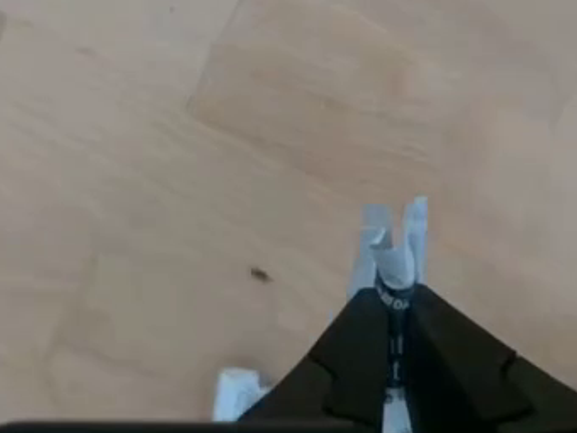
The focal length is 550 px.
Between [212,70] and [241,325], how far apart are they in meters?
0.077

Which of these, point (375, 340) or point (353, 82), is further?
point (353, 82)

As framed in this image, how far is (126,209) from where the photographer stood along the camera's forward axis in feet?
0.540

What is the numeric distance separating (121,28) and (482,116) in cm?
10.6

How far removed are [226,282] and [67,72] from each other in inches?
2.92

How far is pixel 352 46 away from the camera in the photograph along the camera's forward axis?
155 mm

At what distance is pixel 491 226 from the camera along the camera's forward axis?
0.551 ft

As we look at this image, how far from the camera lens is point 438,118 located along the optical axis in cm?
16.0

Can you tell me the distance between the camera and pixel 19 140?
0.524ft

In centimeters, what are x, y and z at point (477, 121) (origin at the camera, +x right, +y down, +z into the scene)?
(5.7, -2.8, 16.0)

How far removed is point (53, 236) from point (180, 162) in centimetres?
4.3

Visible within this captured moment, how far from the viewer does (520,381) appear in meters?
0.065

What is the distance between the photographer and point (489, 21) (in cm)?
15.4

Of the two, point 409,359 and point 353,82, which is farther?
point 353,82

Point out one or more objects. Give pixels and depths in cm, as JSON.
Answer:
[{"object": "small white packet", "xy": [238, 393], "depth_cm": 17.6}]

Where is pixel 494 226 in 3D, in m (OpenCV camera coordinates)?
(0.065, 0.003, 0.168)

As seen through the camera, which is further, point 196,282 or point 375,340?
point 196,282

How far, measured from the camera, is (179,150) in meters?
0.161
